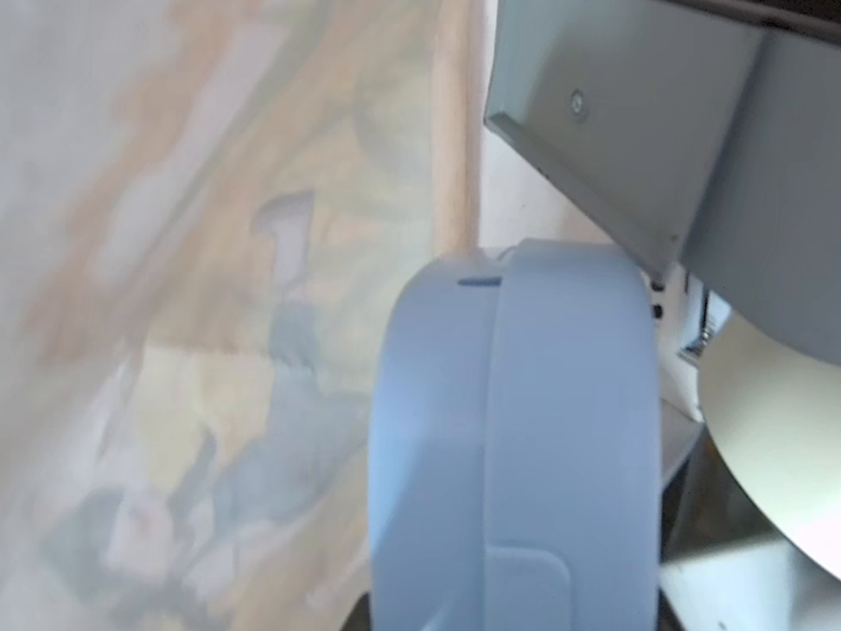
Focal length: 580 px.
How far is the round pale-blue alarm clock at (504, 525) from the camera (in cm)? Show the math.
Real size: about 3.6 cm
Endpoints: (368, 525), (659, 525)
Size in pixels = 659 - 368 = 291 px
Distance = focal length * real size / size in pixels = 580 * 3.6 / 291 = 7.2 cm
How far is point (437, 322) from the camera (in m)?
0.079
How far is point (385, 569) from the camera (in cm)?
7.1
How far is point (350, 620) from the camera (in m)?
0.086
